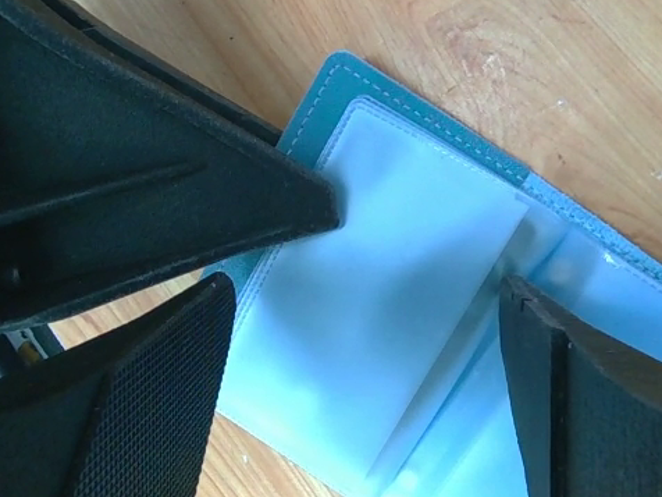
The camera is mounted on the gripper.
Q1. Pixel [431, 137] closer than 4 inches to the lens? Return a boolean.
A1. false

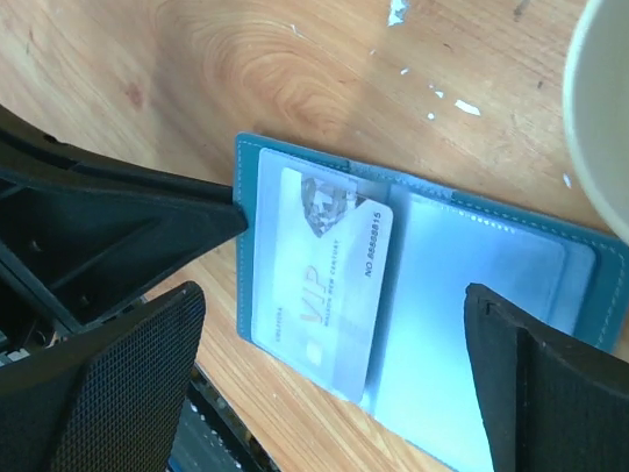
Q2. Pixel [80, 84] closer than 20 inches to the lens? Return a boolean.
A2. true

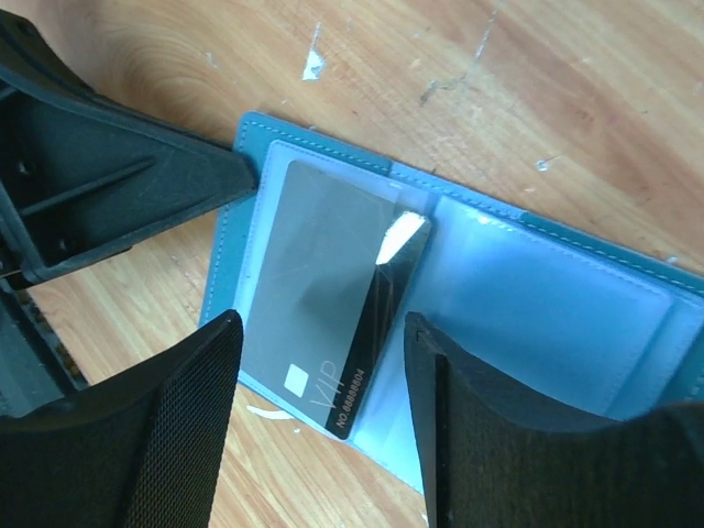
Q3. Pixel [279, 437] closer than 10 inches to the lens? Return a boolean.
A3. true

